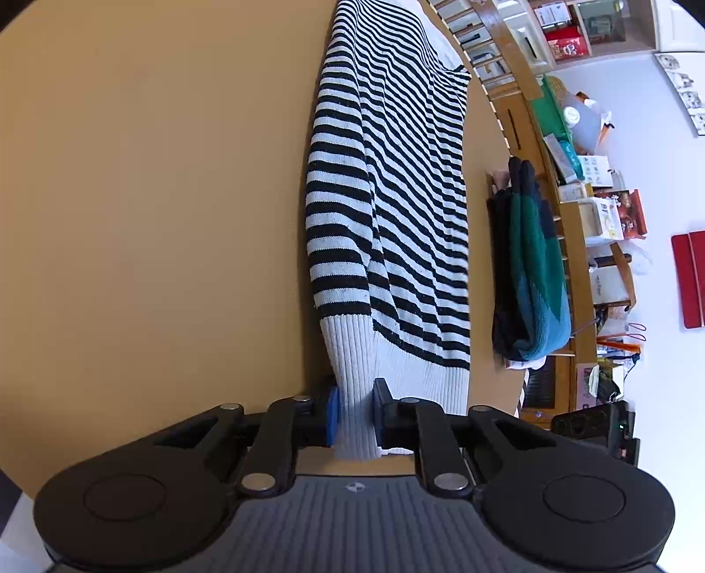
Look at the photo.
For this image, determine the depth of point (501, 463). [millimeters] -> Estimated at 62 mm.
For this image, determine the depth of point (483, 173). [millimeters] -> Estimated at 392 mm.
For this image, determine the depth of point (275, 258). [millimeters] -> Estimated at 132 mm.
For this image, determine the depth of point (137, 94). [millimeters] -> Estimated at 82 mm.
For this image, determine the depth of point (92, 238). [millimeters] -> Estimated at 74 mm.
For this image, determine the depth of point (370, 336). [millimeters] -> Estimated at 133 mm.
